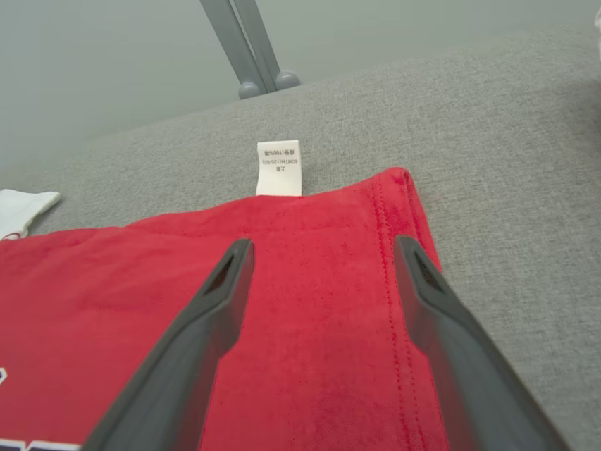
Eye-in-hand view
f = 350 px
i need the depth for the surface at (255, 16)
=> That's 511 millimetres.
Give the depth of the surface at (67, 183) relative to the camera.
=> 293 millimetres from the camera.
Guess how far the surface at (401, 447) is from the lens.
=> Maybe 113 millimetres.
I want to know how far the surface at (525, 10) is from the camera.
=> 477 millimetres from the camera.
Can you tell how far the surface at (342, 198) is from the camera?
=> Around 181 millimetres.
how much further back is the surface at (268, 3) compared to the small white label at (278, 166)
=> About 301 millimetres further away.
